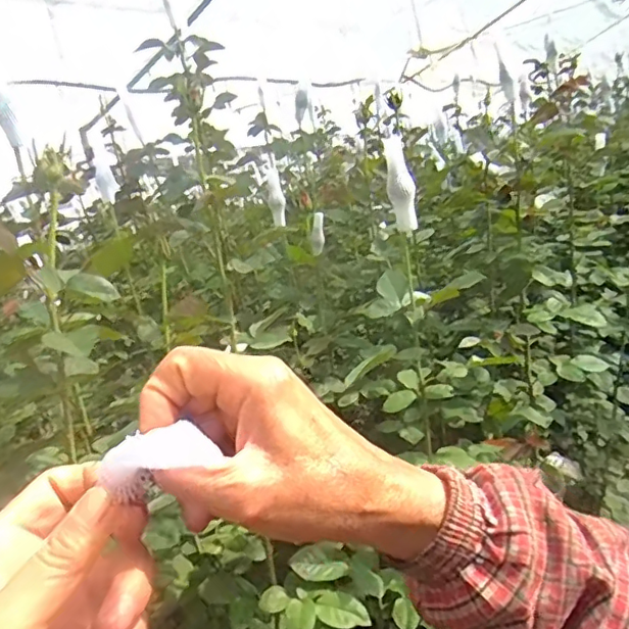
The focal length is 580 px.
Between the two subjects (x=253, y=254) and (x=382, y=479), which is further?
(x=253, y=254)

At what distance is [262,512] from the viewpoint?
255mm

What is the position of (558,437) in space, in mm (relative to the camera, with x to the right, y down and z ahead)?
(522, 263, 1240)

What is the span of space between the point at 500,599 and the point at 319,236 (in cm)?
96.6

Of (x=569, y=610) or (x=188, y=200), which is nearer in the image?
(x=569, y=610)

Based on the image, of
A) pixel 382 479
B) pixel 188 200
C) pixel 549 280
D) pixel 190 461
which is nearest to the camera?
pixel 190 461

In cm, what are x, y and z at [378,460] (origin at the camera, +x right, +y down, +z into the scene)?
(3.2, 7.4, 29.5)

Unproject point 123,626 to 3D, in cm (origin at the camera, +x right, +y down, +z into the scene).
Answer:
(-7.7, 12.6, 23.7)

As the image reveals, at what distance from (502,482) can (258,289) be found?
0.785 metres

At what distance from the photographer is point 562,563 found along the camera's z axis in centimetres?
29.6

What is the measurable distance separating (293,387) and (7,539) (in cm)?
14.1

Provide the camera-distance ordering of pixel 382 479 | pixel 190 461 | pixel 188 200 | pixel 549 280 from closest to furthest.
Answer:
pixel 190 461, pixel 382 479, pixel 549 280, pixel 188 200

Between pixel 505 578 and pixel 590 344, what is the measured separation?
3.574ft

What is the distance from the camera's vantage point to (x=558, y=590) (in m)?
0.291

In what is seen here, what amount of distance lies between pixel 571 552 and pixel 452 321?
0.682m

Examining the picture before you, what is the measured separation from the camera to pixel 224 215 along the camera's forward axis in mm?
1064

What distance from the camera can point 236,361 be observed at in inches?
10.91

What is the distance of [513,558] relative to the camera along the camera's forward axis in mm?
280

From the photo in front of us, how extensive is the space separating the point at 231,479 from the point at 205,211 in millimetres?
873

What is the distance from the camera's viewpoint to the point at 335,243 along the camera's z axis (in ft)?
3.816

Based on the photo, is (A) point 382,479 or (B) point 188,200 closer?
(A) point 382,479

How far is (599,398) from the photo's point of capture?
117.2 cm

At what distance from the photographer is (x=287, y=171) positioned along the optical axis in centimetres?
139.7
